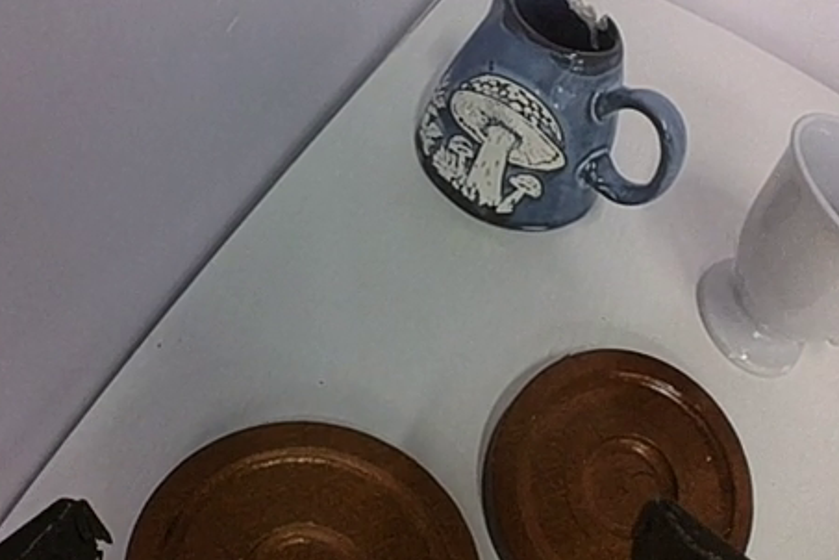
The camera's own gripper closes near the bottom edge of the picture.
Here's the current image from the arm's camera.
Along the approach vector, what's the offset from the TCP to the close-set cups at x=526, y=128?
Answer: Roughly 0.179 meters.
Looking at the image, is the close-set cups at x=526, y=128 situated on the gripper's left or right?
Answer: Looks like right.
